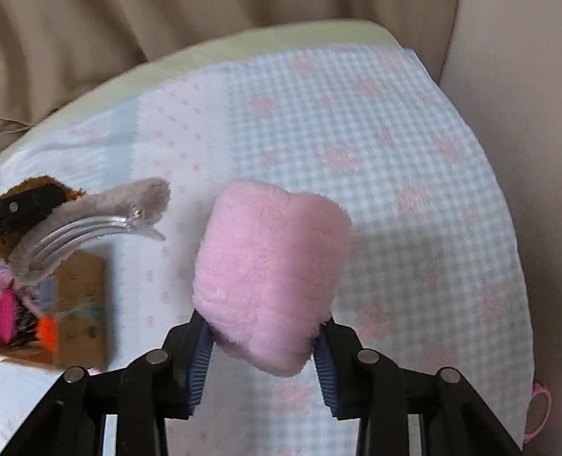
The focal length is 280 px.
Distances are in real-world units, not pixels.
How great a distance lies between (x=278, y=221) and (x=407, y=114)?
34.7cm

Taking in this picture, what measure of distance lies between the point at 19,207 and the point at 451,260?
37.7 cm

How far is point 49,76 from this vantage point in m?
0.457

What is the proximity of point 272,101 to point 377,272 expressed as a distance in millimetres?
286

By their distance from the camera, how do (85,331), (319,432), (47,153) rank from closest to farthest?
(319,432) → (85,331) → (47,153)

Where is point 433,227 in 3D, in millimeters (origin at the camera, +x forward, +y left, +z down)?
(292, -177, 0)

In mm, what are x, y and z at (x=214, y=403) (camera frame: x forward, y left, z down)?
(270, 71, 201)

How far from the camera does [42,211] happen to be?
0.111 meters

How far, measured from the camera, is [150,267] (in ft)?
1.116

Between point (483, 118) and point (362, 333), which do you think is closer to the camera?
point (362, 333)

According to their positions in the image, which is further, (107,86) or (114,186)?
(107,86)

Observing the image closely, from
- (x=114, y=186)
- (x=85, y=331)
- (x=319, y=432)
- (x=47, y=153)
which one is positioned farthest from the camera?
(x=47, y=153)

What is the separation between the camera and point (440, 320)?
257 mm

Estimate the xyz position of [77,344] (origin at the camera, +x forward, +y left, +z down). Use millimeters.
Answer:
(257, 247, 145)

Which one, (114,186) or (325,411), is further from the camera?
(114,186)

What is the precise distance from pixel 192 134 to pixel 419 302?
0.385 meters

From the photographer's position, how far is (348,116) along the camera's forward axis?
36.6cm

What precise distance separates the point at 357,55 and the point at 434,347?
0.451 meters

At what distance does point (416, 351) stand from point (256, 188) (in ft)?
0.838

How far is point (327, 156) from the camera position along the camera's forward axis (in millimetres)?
349

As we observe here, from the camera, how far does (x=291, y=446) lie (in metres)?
0.238

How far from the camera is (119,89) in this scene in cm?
49.7

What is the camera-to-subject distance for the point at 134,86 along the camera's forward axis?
487 mm
